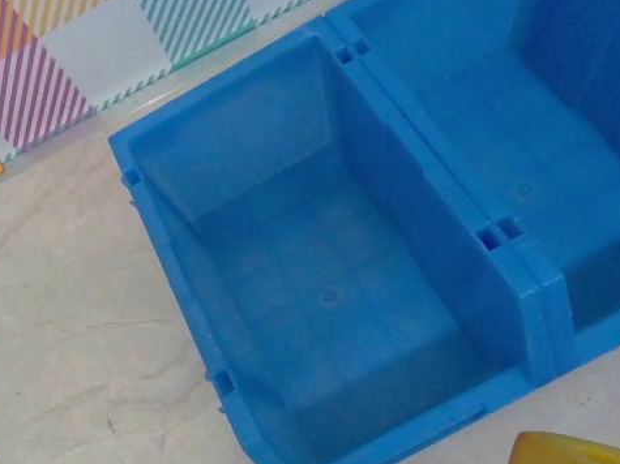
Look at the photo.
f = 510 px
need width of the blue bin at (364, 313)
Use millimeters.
150

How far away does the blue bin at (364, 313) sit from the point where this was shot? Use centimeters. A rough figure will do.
35

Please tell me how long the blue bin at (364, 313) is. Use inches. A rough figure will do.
9

